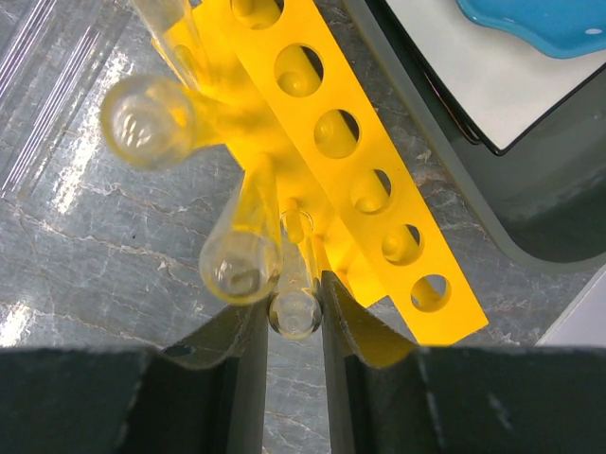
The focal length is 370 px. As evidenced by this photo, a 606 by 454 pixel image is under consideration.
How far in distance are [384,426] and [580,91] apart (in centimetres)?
30.2

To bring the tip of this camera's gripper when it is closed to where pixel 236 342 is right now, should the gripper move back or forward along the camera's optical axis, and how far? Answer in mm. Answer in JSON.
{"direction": "back", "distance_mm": 71}

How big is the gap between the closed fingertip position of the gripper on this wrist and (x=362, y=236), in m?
0.049

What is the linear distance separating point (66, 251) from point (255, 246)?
24.4 centimetres

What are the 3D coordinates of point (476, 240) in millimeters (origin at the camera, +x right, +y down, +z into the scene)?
(136, 10, 286)

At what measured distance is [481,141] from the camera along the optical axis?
227 millimetres

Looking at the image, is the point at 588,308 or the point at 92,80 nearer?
the point at 92,80

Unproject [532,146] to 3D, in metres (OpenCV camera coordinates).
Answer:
(0.167, -0.059, 0.265)

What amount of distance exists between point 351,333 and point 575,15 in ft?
0.713

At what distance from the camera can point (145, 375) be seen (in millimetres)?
36

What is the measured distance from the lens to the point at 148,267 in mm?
271

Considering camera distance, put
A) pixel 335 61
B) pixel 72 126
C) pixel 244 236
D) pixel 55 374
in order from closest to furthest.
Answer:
pixel 55 374 → pixel 244 236 → pixel 335 61 → pixel 72 126

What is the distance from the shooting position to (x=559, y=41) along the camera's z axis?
18.6cm

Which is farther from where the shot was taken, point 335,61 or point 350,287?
point 350,287

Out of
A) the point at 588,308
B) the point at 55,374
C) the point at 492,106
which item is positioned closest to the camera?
the point at 55,374

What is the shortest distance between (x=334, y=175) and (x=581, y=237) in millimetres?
188

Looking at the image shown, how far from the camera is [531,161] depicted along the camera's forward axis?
0.880 feet

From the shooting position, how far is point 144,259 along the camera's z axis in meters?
0.269

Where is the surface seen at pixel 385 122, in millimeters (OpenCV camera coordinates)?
(58, -73, 256)

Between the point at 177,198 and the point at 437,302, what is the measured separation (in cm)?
18.2

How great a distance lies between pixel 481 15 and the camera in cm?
18.0

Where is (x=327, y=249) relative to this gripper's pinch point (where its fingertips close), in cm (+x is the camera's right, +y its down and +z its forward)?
(2.0, -0.5, 11.6)

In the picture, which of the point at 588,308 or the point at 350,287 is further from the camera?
the point at 588,308

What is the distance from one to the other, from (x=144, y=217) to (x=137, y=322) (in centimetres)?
8.4

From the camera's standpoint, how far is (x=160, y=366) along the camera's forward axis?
3.9cm

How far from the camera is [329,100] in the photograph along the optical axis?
0.533 ft

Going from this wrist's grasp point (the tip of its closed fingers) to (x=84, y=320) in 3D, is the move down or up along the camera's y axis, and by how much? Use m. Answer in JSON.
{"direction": "down", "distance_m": 0.049}
